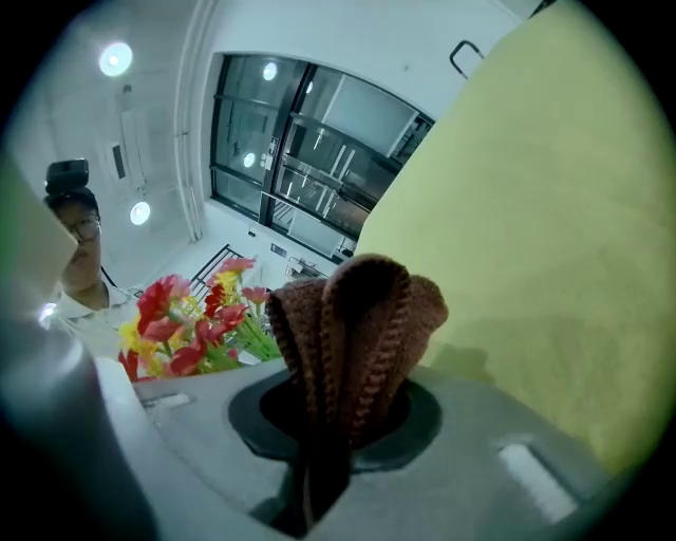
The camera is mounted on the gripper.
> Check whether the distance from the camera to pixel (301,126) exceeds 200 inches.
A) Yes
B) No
B
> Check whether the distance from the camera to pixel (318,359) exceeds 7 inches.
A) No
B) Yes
A
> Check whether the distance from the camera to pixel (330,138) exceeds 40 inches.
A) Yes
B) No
A
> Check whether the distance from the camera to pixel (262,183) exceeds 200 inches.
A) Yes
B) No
B
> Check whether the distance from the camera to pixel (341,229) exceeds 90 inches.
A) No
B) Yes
B
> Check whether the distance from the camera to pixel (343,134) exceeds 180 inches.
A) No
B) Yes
A
